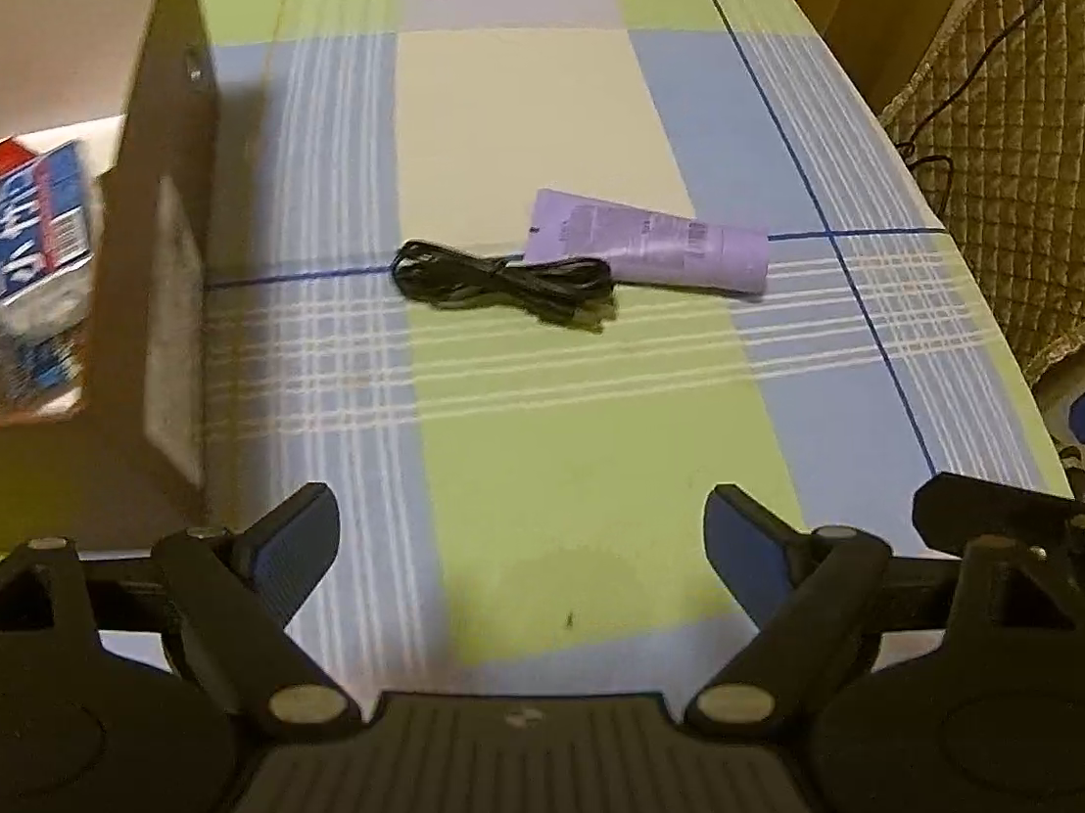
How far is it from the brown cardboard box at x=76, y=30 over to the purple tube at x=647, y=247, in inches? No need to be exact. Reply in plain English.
Approximately 12 inches.
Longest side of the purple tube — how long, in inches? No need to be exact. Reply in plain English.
Around 4 inches long.
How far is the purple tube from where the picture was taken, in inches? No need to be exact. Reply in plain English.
About 13 inches from the camera.
